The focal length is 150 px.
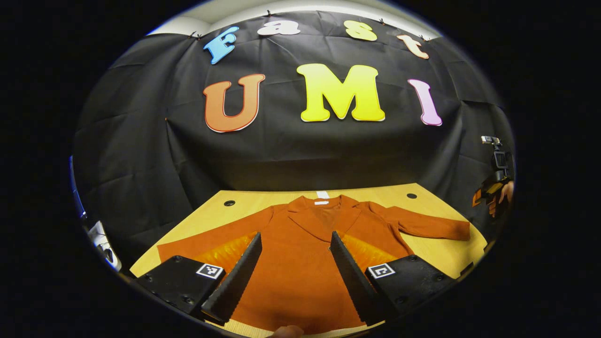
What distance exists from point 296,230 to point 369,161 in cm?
43.6

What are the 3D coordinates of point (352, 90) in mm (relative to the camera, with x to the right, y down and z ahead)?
(224, -387, 500)

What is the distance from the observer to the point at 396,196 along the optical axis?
522 mm

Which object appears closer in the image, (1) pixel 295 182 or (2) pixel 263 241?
(2) pixel 263 241

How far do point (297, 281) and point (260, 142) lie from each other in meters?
0.56

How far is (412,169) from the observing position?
0.57 meters

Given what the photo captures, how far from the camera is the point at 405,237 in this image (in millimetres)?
304

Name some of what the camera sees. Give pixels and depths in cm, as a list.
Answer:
- jacket (300, 263): 28.8 cm

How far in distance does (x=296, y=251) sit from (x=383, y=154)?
0.55m

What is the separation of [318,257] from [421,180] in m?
0.67

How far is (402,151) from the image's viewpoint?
547mm

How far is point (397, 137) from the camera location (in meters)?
0.53

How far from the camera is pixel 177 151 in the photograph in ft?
2.03

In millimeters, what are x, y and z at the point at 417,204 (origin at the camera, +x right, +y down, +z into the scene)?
(462, 138, 433)

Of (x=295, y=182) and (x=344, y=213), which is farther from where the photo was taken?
(x=295, y=182)

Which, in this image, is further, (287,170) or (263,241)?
(287,170)

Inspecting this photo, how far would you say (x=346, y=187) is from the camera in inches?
25.52

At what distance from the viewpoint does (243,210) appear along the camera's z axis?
540 millimetres
